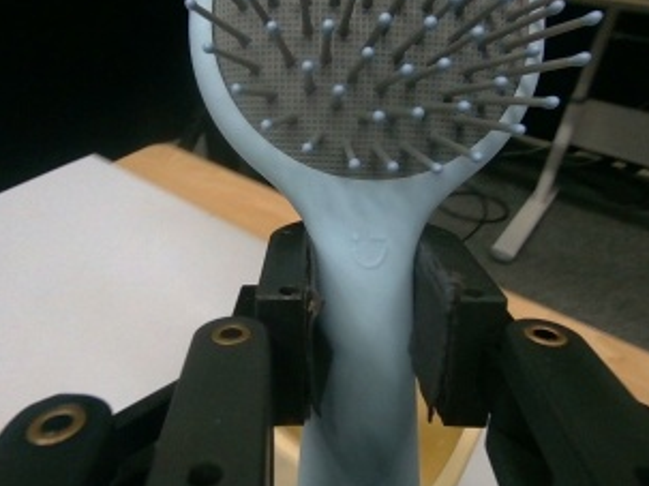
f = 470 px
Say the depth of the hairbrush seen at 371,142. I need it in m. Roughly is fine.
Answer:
0.09 m
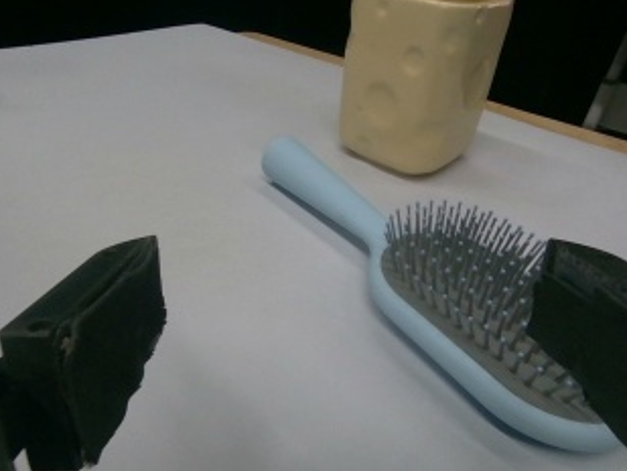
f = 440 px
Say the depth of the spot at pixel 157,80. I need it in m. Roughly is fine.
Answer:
0.44 m
